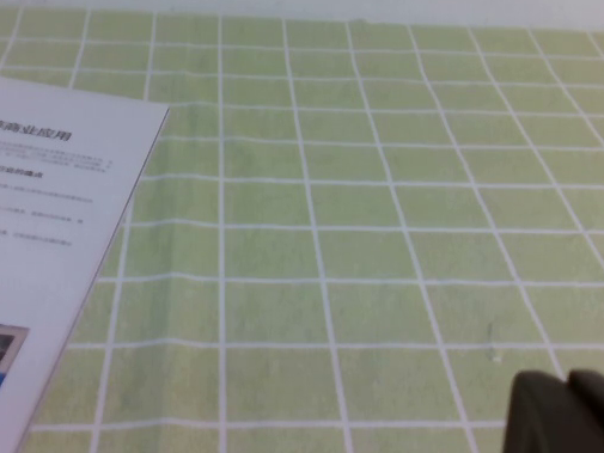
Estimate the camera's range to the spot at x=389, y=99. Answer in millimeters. 483
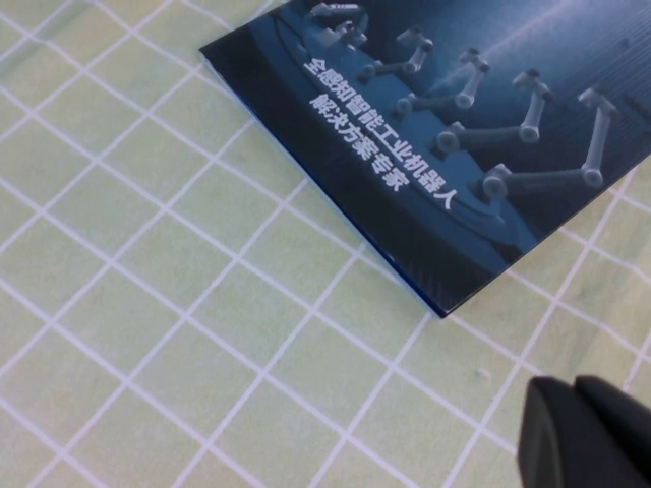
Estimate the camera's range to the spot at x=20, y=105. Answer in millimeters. 347
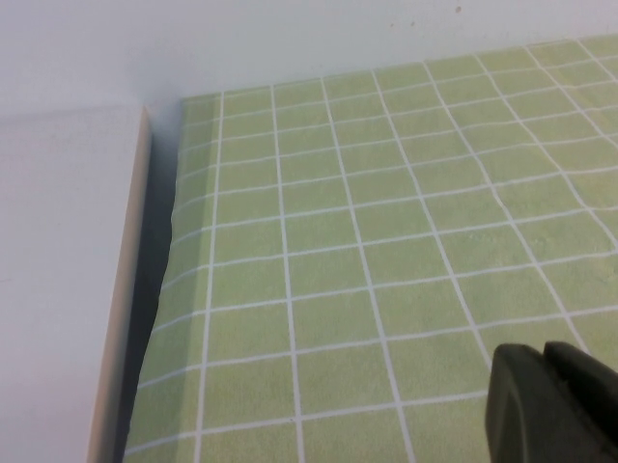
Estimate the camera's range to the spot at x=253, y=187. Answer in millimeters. 448
